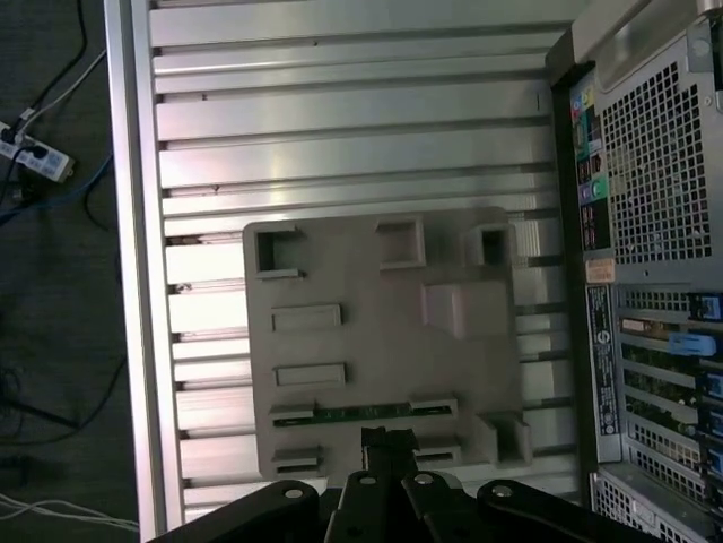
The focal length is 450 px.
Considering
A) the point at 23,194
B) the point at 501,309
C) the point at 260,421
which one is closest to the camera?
the point at 501,309

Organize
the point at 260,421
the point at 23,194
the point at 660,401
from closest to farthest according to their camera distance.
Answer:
the point at 660,401 → the point at 260,421 → the point at 23,194

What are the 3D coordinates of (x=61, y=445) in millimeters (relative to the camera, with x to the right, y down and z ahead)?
(-792, 443, 1175)

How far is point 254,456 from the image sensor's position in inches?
14.42

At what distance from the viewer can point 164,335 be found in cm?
36.5

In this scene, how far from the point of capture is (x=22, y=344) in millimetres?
1175

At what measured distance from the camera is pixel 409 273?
36.3 centimetres

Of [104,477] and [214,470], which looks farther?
[104,477]

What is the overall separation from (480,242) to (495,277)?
0.174ft

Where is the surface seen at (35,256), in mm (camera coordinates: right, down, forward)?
(-864, -58, 1180)

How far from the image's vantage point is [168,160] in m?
0.368

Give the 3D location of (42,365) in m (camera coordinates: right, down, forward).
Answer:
(-0.843, 0.233, 1.176)

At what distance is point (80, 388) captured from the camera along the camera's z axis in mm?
1178

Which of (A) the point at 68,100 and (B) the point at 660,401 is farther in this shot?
(A) the point at 68,100

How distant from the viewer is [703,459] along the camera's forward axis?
0.807 ft

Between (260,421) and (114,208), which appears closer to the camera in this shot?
(260,421)

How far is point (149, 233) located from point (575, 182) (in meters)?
0.348

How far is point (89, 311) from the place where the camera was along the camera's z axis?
1.182m

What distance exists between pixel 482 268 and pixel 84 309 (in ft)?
3.838

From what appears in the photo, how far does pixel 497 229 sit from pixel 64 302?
48.55 inches

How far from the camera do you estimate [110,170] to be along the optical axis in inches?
47.07

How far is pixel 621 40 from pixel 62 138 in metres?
1.345

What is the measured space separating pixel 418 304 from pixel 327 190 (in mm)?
120
